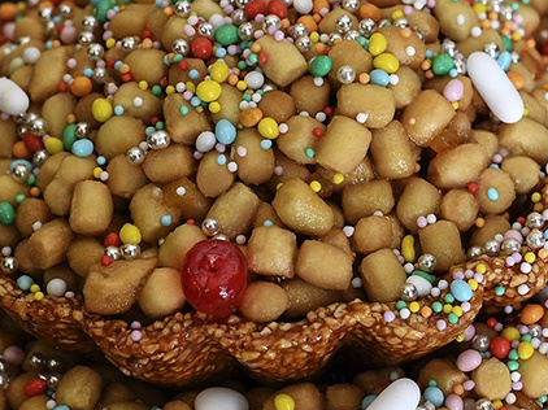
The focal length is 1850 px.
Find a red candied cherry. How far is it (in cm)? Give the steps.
Location: (214, 277)
Opposite edges: (213, 238), (214, 318)
Span in the image = sqrt((214 - 213)**2 + (318 - 238)**2) = 80 px
Real span ~ 2.5 cm
Distance = focal length * real span / span in the image = 1850 * 2.5 / 80 = 57.8 cm
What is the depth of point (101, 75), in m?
0.648
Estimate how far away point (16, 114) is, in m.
0.648
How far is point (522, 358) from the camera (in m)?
0.625
